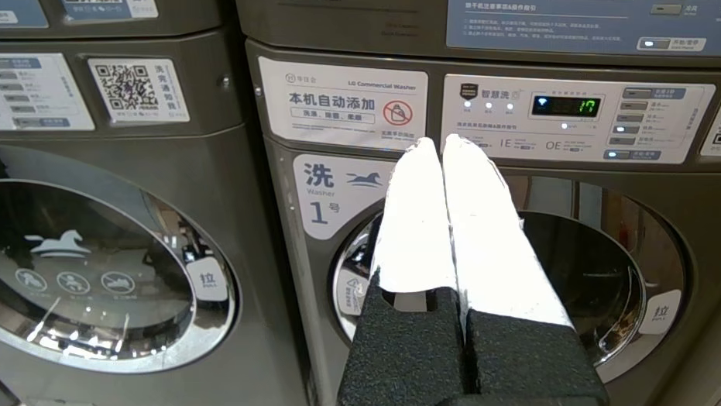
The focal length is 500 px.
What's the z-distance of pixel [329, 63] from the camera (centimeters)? Approximately 53.7 centimeters.
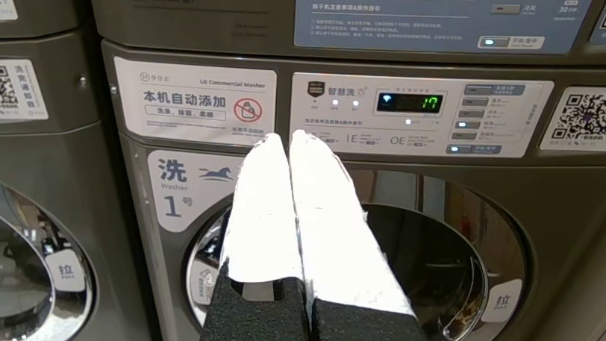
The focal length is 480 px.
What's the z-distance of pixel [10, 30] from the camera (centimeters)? Approximately 51.8 centimeters.
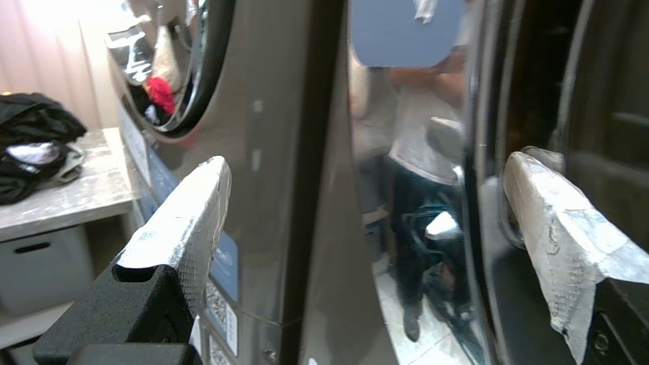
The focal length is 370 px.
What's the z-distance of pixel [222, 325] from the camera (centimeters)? Approximately 52.0 centimeters.
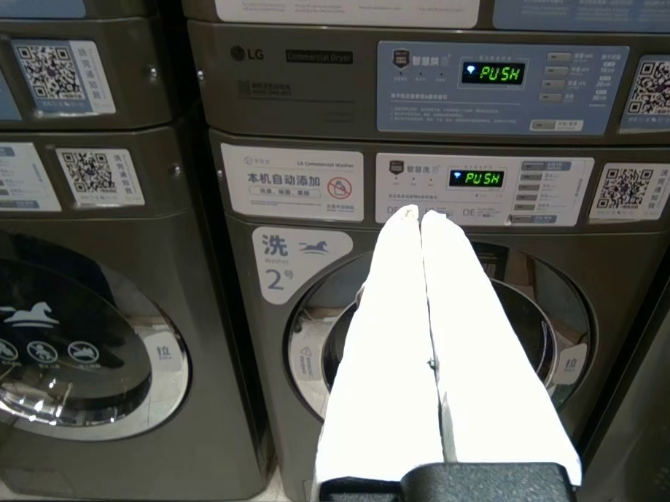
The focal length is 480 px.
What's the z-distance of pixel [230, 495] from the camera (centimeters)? Approximately 118.6 centimeters.
